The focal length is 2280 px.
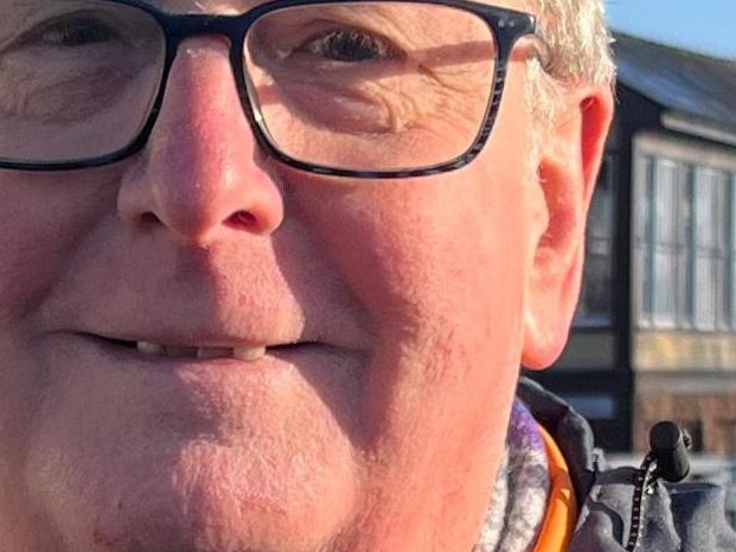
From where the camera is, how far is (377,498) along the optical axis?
56.5 inches

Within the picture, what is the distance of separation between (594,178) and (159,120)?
1.49ft

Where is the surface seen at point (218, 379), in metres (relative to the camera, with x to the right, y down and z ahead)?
(-0.09, 0.06, 1.38)

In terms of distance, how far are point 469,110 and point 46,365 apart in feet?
1.02

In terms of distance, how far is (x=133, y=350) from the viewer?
140 cm

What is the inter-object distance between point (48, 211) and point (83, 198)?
1.0 inches

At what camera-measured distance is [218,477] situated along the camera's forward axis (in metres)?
1.38

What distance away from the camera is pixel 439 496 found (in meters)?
1.48

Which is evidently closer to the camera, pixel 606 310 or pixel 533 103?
pixel 533 103

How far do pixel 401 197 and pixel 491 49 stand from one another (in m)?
0.12

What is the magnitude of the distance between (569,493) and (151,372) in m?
0.38

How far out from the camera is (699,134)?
2609 centimetres

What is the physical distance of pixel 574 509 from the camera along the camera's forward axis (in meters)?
1.61

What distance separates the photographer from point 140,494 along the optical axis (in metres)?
1.38

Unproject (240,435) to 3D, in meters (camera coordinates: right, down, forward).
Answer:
(-0.08, 0.10, 1.38)

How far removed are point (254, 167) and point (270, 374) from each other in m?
0.13

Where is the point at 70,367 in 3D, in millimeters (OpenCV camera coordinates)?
(-184, 57, 1403)

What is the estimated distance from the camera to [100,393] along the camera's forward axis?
1.39 metres

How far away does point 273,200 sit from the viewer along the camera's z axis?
1.37 metres

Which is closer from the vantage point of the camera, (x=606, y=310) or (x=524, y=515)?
(x=524, y=515)
